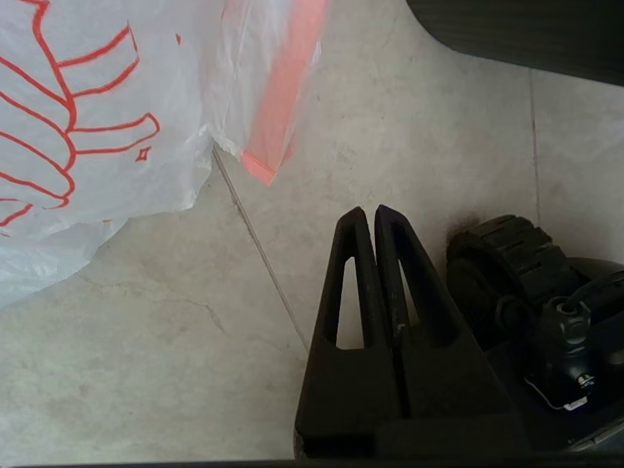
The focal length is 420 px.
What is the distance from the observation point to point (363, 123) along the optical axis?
369 millimetres

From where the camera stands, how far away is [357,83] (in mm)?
354

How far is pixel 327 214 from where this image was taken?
393 mm

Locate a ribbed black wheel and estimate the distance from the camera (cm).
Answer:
[507, 253], 34.8 cm

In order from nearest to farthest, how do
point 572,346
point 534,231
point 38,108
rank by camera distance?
point 38,108 < point 572,346 < point 534,231

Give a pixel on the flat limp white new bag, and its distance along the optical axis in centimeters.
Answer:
(36, 143), 18.1 centimeters

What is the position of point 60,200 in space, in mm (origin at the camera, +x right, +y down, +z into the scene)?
(-120, -16, 209)

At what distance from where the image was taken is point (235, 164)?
0.36 metres

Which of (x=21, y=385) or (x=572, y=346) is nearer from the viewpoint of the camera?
(x=572, y=346)

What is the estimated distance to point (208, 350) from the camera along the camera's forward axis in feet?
1.38

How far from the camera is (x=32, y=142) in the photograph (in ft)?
0.59

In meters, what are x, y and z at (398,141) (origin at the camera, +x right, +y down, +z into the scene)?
(0.079, -0.085, 0.384)

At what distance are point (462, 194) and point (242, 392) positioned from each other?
311mm

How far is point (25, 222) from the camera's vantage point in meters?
0.22

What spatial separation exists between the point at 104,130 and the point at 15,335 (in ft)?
0.91

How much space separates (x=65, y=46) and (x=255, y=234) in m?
0.24

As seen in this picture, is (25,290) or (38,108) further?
(25,290)

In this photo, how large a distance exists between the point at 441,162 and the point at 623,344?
0.22 meters

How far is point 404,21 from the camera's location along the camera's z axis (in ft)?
1.13
